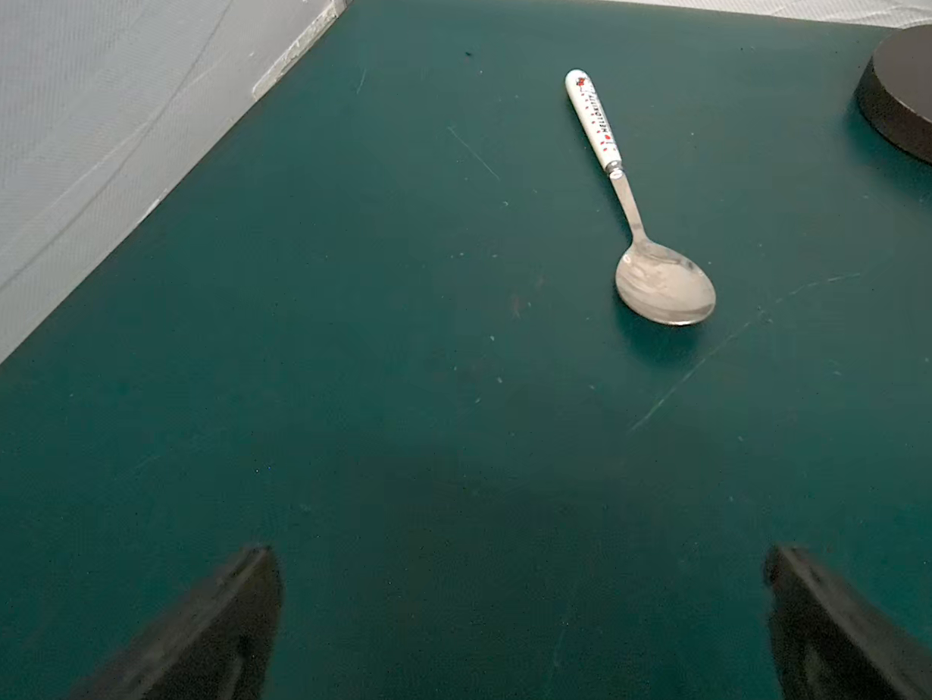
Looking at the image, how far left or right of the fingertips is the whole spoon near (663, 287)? Right by 5.3 centimetres
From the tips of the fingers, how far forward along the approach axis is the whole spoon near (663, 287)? 11.1 centimetres
